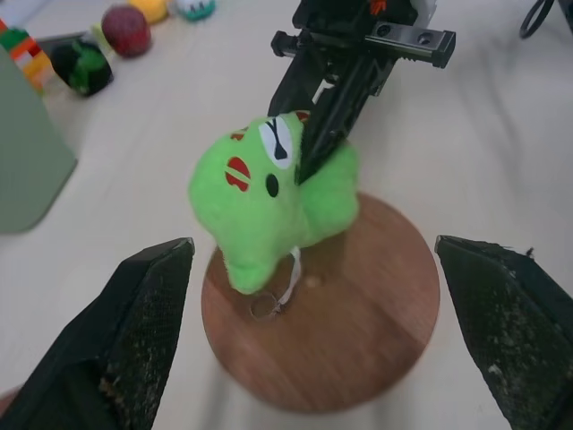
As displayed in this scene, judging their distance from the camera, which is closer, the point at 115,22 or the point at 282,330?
the point at 282,330

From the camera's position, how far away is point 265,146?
0.16 metres

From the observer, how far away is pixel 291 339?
0.635 ft

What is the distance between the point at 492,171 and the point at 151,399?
0.804ft

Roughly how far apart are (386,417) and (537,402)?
0.416 feet

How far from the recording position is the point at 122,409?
0.06m

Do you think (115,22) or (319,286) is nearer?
(319,286)

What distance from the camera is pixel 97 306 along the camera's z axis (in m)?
0.07

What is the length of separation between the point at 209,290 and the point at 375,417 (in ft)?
0.38

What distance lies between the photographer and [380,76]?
0.18 metres

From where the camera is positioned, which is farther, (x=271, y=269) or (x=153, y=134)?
(x=153, y=134)

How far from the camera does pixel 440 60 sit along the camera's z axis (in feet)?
0.52

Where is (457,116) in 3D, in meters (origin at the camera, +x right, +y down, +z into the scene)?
(0.133, -0.078, 0.272)

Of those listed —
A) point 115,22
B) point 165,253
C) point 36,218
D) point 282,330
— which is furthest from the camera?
point 115,22

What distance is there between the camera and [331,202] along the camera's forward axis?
17.8 cm

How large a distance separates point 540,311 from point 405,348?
0.13 meters

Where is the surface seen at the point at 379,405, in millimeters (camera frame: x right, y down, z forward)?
(46, 95, 175)

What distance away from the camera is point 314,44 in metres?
0.19

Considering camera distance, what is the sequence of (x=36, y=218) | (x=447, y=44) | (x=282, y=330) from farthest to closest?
(x=36, y=218) → (x=282, y=330) → (x=447, y=44)

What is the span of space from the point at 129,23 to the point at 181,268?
42.3 cm

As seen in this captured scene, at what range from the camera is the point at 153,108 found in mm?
363

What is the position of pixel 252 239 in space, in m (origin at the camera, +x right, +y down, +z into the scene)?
(-0.015, 0.010, 0.154)

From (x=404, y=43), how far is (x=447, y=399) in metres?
0.17
